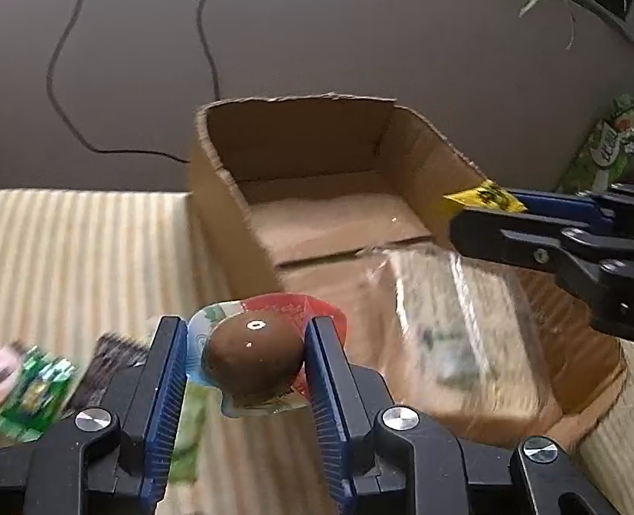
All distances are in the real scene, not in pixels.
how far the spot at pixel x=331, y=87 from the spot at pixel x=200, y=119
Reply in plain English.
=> Approximately 0.413 m.
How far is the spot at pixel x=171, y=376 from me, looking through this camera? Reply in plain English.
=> About 0.094 m from the camera.
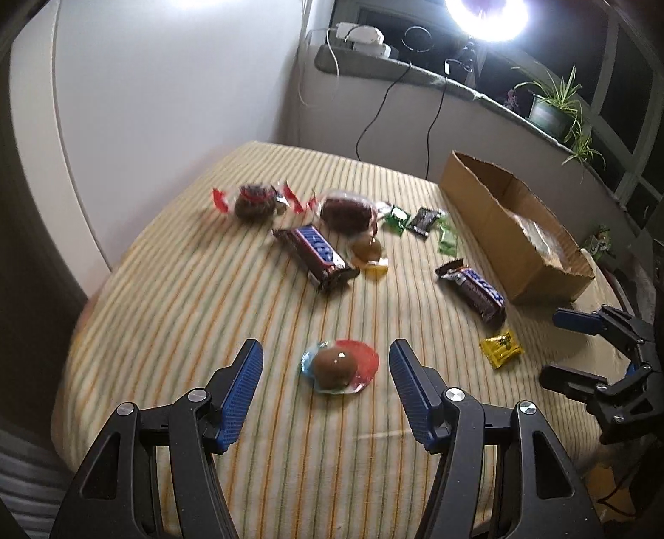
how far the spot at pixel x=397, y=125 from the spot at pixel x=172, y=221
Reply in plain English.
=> Approximately 0.597 m.
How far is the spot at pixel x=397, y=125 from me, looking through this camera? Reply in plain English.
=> About 0.592 m from the camera.
